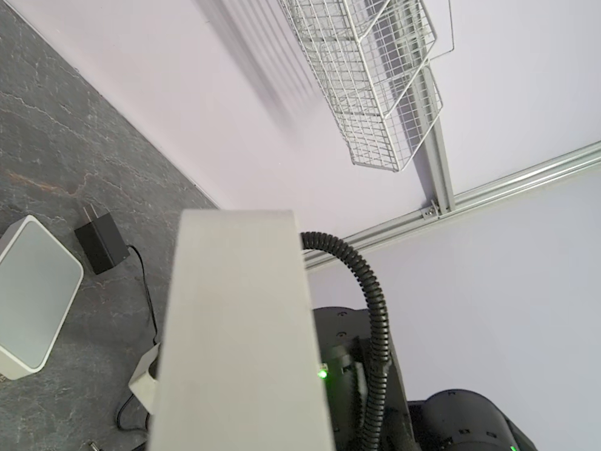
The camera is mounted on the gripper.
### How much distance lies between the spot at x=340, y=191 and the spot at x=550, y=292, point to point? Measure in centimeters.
It comes to 42.8 cm.

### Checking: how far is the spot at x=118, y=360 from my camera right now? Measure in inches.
Maybe 14.9 in.

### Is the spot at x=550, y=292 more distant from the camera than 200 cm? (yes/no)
no

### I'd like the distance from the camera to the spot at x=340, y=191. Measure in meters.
I'd say 0.871 m.

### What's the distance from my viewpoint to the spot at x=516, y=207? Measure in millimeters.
It's 959 mm away.

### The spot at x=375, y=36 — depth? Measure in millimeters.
About 574 mm from the camera.

